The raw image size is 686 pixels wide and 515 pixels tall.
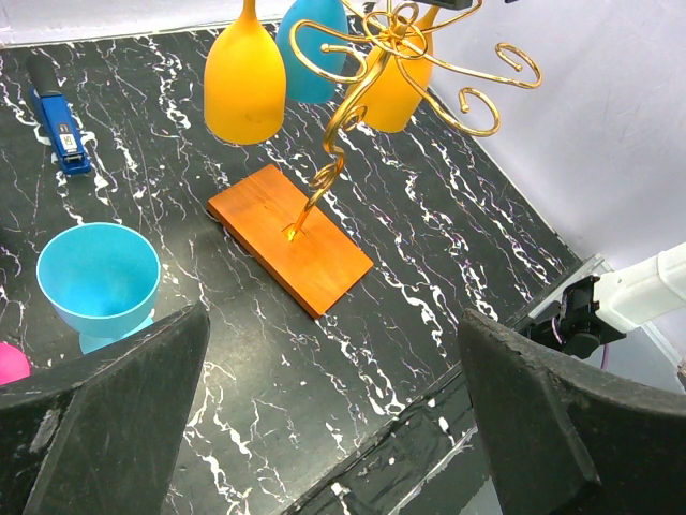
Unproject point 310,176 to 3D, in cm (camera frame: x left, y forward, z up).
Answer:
(3.9, 65.7, 13.1)

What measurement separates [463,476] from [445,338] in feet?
0.585

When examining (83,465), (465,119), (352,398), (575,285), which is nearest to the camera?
(83,465)

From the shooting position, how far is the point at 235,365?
0.482 m

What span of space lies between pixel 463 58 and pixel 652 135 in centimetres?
38.3

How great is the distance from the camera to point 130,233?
340 millimetres

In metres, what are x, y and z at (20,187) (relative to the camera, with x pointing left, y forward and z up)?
(0.371, 0.490, 0.086)

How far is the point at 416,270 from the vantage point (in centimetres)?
64.1

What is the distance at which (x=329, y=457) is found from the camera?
470mm

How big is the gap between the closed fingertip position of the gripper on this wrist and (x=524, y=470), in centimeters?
7.6

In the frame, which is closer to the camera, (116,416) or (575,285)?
(116,416)

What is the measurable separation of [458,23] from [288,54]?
1.891ft

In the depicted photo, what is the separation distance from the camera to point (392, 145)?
761 millimetres

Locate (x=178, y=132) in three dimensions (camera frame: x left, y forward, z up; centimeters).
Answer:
(22.8, 60.8, 18.6)

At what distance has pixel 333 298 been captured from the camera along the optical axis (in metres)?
0.543

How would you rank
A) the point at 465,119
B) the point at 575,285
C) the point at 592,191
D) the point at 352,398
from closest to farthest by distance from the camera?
the point at 352,398 → the point at 575,285 → the point at 592,191 → the point at 465,119

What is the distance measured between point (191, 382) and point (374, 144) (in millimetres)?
669

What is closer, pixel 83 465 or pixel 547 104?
pixel 83 465

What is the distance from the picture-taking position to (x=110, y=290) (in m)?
0.390

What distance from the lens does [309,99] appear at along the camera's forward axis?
18.38 inches

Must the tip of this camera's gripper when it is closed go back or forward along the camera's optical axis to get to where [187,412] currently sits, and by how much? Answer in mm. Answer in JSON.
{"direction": "back", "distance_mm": 19}

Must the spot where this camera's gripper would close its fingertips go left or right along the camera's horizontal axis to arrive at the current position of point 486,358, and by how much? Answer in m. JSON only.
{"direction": "right", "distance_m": 0.045}

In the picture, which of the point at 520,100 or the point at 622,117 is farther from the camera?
the point at 520,100

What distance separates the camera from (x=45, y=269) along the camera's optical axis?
313 millimetres

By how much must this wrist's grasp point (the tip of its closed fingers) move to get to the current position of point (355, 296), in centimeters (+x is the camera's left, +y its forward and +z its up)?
(-2.9, 43.2, -3.1)

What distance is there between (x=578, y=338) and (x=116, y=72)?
75.3 cm

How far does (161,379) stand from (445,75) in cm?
95.0
